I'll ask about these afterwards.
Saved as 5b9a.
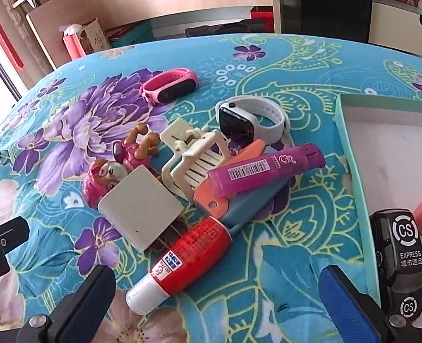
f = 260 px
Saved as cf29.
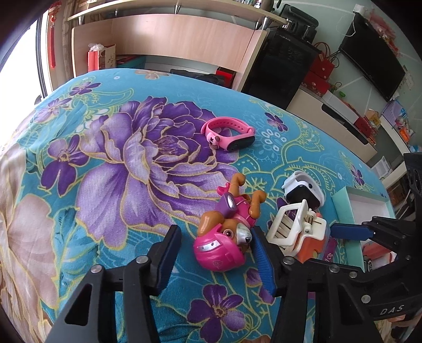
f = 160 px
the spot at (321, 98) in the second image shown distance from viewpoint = 39.2 inches
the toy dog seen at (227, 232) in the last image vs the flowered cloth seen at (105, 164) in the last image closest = the toy dog
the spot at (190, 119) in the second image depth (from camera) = 7.9 inches
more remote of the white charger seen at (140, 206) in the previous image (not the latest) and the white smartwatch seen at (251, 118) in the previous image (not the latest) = the white smartwatch
